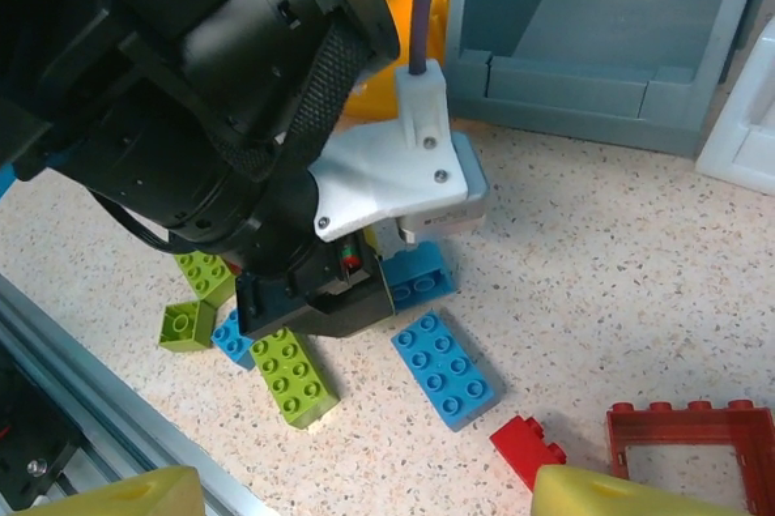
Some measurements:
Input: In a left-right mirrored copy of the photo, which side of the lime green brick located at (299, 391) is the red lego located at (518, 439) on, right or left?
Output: left
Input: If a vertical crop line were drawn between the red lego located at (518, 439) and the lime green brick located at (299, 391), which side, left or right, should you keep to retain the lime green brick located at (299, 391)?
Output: left
